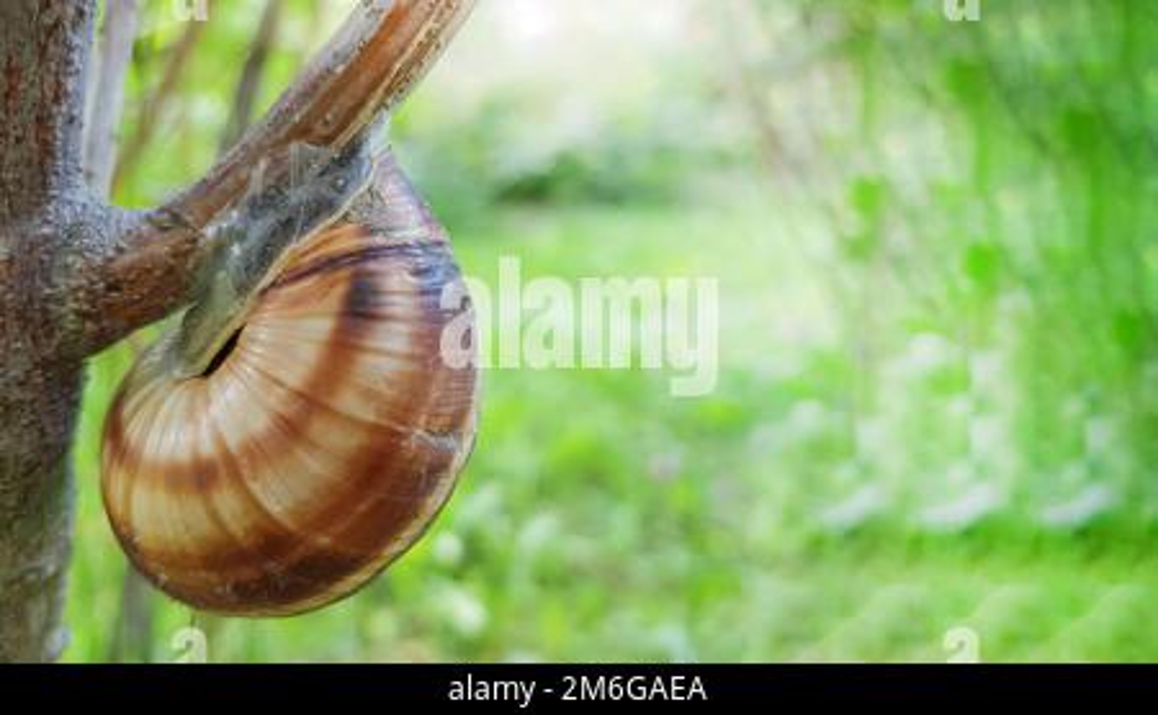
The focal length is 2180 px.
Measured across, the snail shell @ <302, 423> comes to 3.5 cm.
